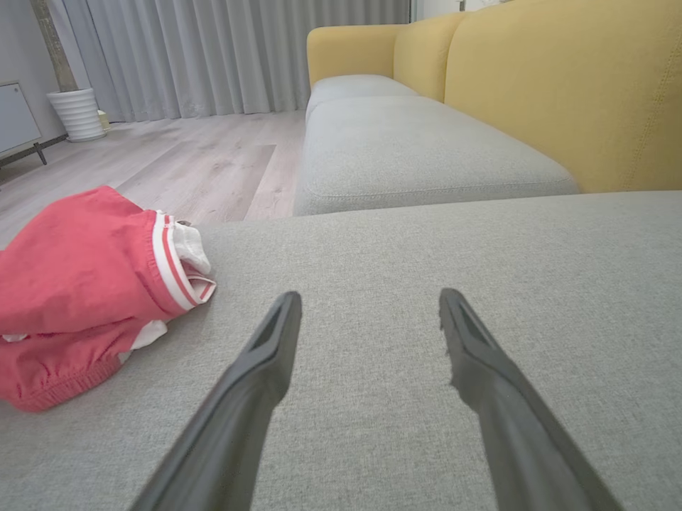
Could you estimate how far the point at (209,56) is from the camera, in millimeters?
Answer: ~3379 millimeters
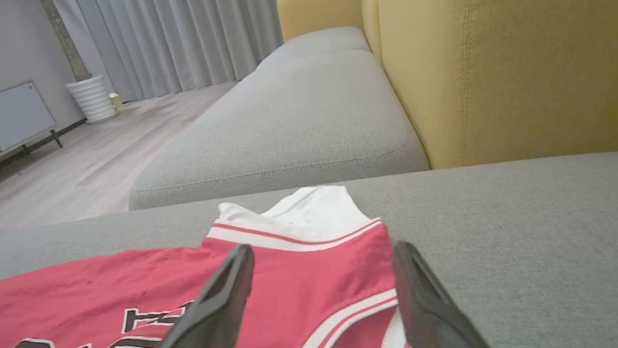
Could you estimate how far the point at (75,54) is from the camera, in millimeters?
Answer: ~3177 millimeters
